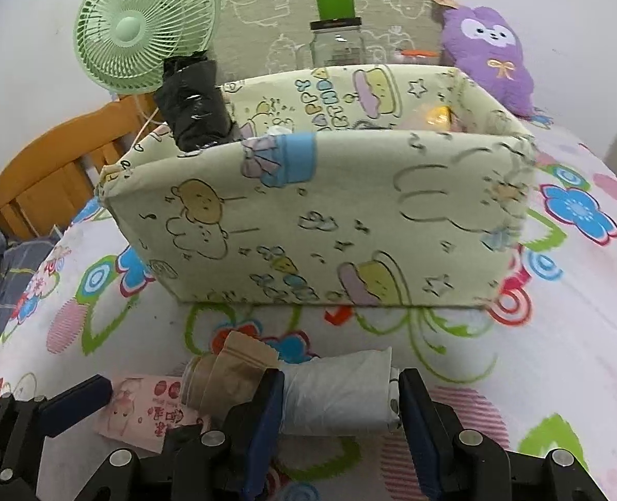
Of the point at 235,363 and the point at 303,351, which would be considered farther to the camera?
the point at 303,351

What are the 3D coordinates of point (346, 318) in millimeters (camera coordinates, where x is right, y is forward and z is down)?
(20, 165, 36)

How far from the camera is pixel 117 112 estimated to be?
546mm

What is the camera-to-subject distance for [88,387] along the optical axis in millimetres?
133

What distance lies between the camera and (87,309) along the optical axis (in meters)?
0.218

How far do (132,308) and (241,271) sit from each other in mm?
111

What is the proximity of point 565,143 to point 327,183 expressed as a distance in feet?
1.280

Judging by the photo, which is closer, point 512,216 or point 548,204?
point 512,216

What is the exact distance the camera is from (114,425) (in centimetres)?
13.2

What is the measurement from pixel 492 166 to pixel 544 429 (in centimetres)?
11.6

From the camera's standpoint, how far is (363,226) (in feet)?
0.416

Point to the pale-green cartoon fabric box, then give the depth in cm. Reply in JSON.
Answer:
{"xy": [328, 217], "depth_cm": 12.7}

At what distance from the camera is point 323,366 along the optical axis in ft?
0.366

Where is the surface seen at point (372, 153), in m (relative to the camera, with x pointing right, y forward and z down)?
(0.021, 0.103, -0.033)

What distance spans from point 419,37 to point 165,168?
21.42 inches

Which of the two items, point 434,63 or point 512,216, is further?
point 434,63

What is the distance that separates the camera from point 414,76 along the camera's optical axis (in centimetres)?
20.3

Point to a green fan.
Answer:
[145, 29]

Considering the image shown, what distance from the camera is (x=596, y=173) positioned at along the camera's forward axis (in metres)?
0.242
